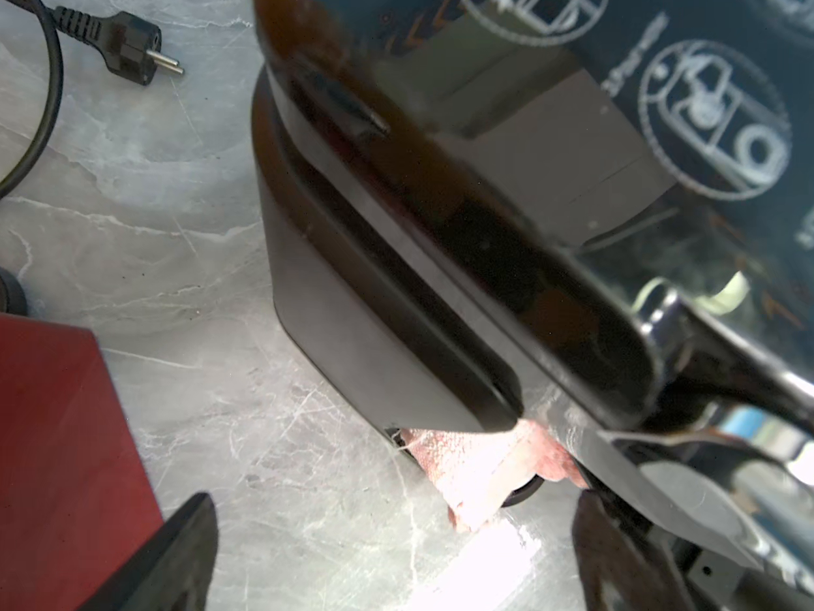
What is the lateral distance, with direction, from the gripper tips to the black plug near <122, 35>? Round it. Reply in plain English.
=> I need to move sideways to line up with the black plug near <122, 35>, and the move is 17 cm to the left.
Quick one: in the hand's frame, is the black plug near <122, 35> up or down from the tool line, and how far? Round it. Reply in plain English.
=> The gripper's vertical error to the black plug near <122, 35>, expressed in its own frame, is 8 cm up.
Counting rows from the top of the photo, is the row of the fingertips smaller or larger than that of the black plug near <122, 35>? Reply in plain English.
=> The row number is larger for the fingertips.
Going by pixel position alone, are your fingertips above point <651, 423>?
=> No.
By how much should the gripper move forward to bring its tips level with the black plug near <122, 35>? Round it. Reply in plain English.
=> Ignoring sideways offset, the black plug near <122, 35> is ahead of the fingertips along the approach axis by 24 cm.
